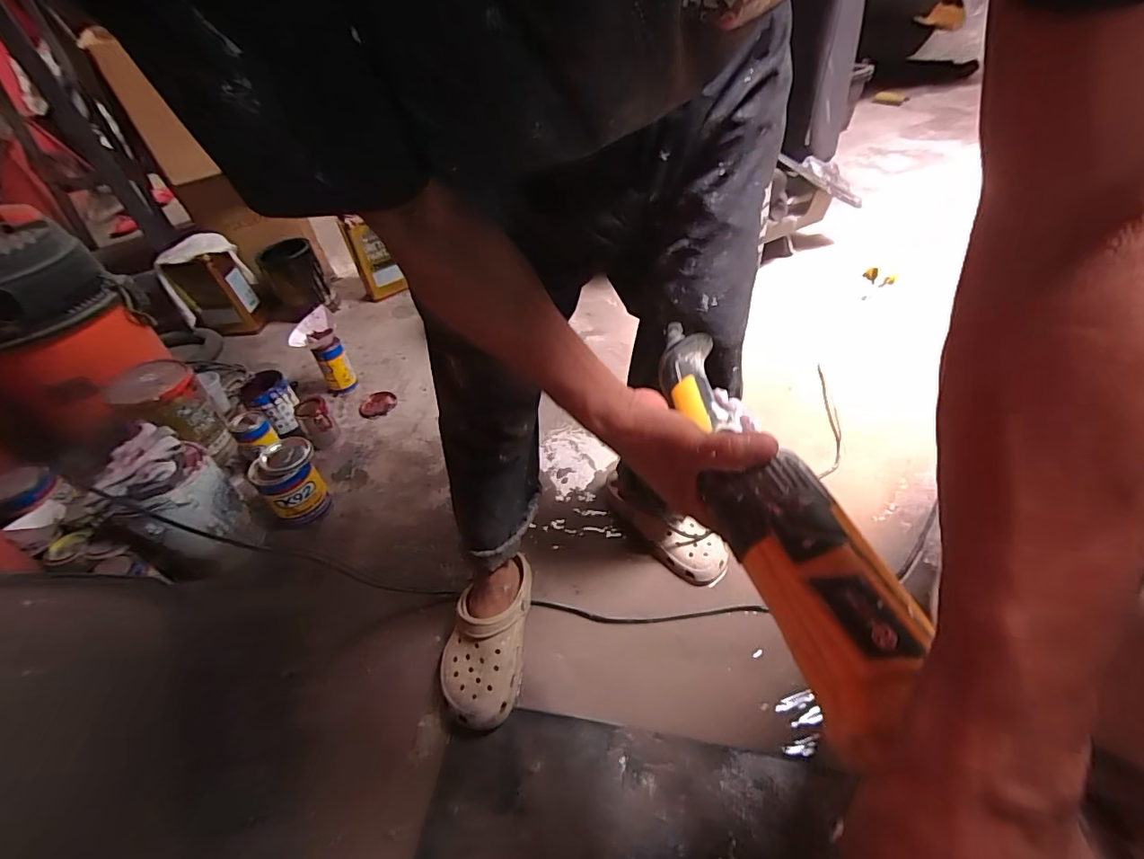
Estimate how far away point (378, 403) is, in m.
1.281
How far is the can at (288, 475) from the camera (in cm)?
100.8
